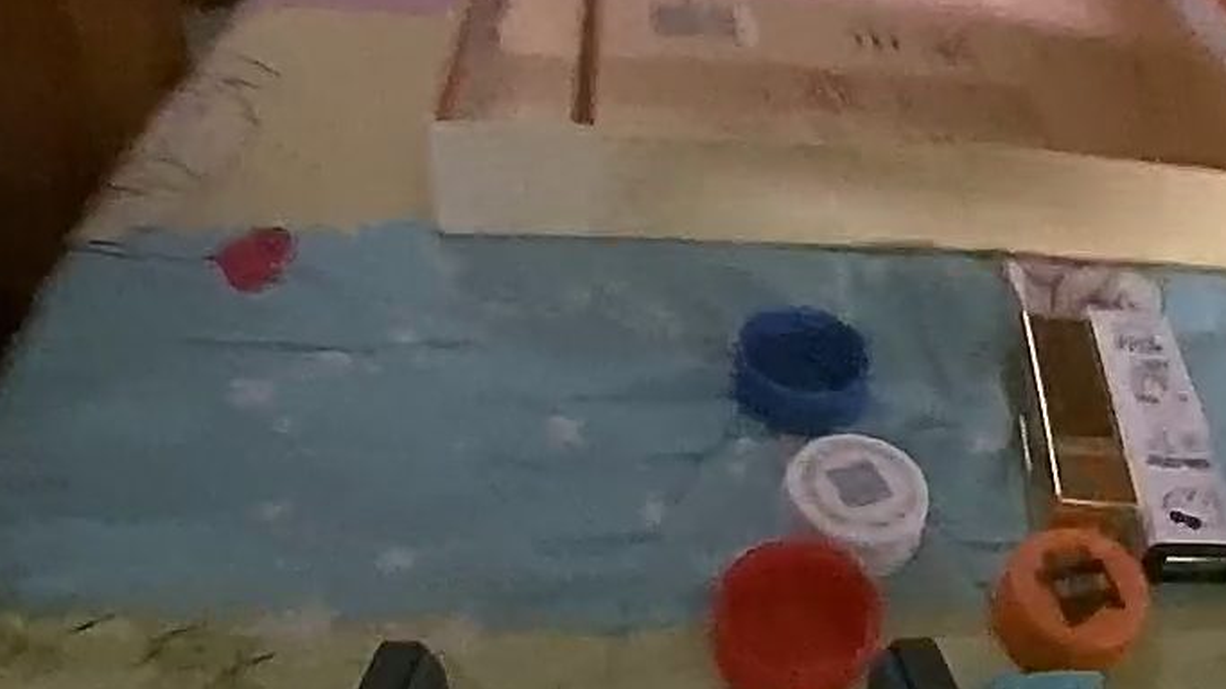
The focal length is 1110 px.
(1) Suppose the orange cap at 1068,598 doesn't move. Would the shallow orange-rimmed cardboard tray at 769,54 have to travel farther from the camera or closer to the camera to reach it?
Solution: closer
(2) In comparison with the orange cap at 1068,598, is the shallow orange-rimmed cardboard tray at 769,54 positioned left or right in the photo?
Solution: left
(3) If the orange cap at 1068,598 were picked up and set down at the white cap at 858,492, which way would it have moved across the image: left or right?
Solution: left
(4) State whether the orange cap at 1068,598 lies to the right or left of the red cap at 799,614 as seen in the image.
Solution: right
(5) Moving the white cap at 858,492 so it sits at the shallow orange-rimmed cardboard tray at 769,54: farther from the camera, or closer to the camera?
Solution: farther
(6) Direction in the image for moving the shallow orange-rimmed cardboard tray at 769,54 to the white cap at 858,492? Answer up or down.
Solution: down
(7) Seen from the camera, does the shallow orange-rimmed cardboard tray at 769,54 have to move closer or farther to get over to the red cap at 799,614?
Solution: closer
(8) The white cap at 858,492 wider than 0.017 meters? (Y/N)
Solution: Y.
